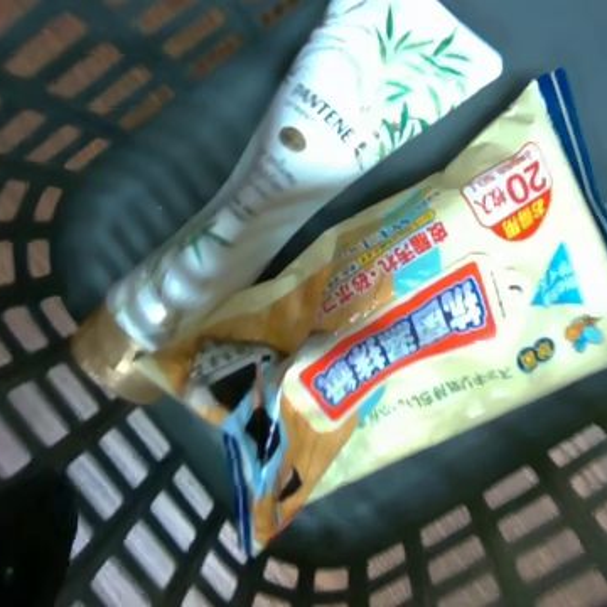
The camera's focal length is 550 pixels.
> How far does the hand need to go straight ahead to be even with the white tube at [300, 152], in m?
Close to 0.146 meters.
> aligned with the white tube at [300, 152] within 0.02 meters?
no
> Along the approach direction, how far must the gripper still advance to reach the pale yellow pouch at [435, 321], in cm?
14.0 centimeters ahead.
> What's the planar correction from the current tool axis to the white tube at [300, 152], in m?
Move 0.020 meters left and 0.032 meters up.
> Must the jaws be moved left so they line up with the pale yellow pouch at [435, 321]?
no
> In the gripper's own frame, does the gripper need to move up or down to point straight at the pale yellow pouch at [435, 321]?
It's down in the gripper's frame.
